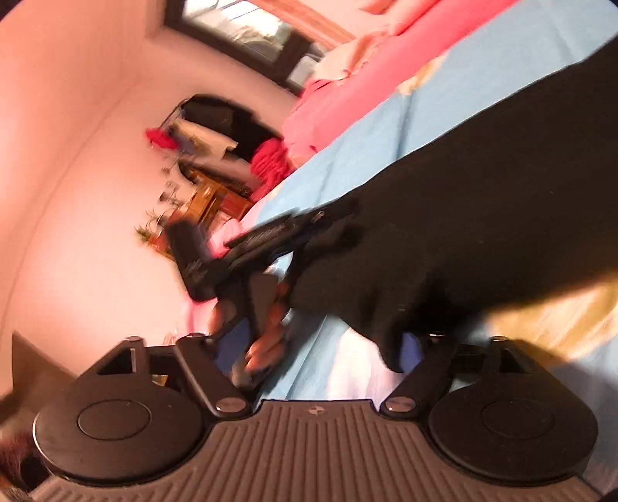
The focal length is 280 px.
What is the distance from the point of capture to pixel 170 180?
7.015 feet

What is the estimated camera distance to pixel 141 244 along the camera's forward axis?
2071 millimetres

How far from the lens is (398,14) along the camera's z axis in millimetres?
643

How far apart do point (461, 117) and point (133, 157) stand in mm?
2533

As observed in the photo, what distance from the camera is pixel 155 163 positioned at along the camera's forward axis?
81.89 inches

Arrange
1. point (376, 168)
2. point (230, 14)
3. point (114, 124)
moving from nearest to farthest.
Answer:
point (376, 168), point (230, 14), point (114, 124)

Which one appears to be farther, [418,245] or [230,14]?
[230,14]

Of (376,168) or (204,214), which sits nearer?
(376,168)

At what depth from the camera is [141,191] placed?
205.5 cm

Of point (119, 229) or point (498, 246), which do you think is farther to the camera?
point (119, 229)

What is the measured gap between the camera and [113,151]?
1933 mm

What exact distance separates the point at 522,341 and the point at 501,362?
2.8 cm

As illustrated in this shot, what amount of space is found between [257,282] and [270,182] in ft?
7.271

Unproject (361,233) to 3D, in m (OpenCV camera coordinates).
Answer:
(0.038, -0.014, 0.224)

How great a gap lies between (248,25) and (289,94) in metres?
0.702

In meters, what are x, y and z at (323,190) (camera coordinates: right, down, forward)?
(0.017, -0.095, 0.449)

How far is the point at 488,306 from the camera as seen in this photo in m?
0.111

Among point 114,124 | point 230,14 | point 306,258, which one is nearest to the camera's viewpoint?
point 306,258

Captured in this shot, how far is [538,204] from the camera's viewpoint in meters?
0.100

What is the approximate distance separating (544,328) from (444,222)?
3.37 inches

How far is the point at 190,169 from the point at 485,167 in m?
2.393

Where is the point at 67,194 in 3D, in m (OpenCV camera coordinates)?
(-2.135, -0.491, 1.800)

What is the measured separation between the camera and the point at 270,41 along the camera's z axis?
5.932ft
